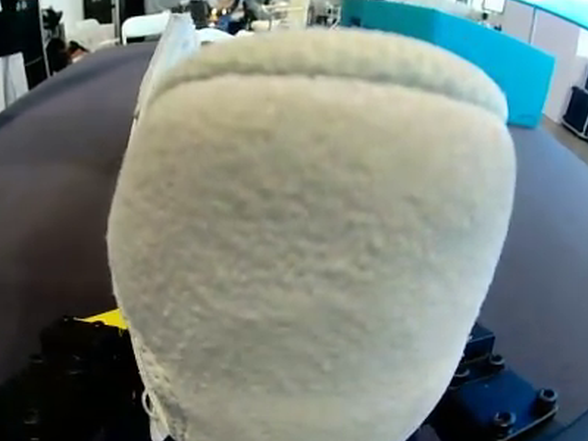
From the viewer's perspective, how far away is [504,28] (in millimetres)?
3896

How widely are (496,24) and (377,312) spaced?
6654mm

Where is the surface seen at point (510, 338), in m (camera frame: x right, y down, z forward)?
(0.119, 0.067, 0.130)

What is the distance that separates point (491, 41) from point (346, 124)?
0.444 meters

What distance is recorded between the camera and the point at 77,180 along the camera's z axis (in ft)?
0.654

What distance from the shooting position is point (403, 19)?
34.7 centimetres

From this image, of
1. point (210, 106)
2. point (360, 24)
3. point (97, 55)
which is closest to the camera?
point (210, 106)

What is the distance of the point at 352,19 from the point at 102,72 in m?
0.500

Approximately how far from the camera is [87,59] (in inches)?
22.10

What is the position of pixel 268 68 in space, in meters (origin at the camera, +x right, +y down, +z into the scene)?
(-0.003, -0.022, 0.041)

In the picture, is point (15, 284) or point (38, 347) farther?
point (15, 284)

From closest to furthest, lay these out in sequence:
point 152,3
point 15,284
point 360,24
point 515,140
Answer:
point 15,284 → point 515,140 → point 360,24 → point 152,3

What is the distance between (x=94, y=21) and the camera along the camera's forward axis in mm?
2884

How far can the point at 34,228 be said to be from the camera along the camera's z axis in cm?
15.5

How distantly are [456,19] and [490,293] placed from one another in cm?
32.9

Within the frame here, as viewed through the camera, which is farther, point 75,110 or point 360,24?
point 360,24

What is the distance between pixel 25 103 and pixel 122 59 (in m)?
0.273

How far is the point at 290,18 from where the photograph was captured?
2.441 metres

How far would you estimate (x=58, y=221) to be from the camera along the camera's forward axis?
164mm

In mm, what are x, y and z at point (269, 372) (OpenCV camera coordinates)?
(-4, 25, 47)

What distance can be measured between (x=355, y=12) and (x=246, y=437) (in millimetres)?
639

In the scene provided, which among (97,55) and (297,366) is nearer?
(297,366)

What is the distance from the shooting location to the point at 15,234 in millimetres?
147
